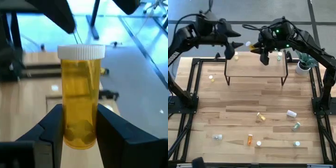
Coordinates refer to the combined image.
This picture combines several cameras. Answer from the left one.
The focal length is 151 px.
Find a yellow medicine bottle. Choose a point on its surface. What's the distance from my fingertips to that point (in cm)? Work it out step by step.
Where the fingertips would meet: pixel (79, 109), depth ≈ 10.9 cm
Yellow medicine bottle: pixel (81, 93), depth ≈ 8.7 cm
Forward = object depth - fingertip depth = 8.7 - 10.9 = -2.2 cm
Right of the fingertips ≈ -0.1 cm
Down from the fingertips ≈ -1.3 cm
Total distance = sqrt(forward^2 + right^2 + down^2) = sqrt((-2.2)^2 + (-0.1)^2 + (-1.3)^2) = 2.6 cm
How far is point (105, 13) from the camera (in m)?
3.067
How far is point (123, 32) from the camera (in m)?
2.668
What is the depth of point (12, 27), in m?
1.100
